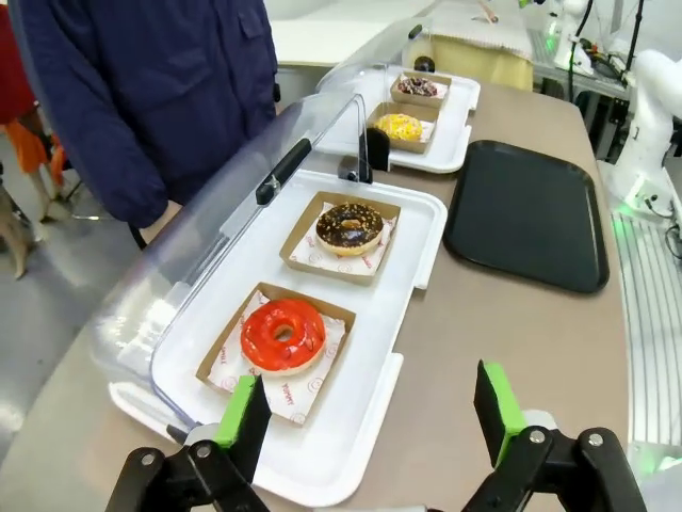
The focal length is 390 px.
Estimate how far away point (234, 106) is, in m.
0.651
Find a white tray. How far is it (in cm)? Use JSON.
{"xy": [313, 463], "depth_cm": 35.1}
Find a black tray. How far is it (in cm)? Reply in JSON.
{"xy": [524, 219], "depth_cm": 58.2}
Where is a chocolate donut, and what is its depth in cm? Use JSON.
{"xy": [348, 229], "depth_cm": 53.1}
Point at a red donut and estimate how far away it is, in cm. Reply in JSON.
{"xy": [294, 317], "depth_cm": 42.7}
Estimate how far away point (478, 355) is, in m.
0.429
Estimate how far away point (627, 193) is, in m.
0.788
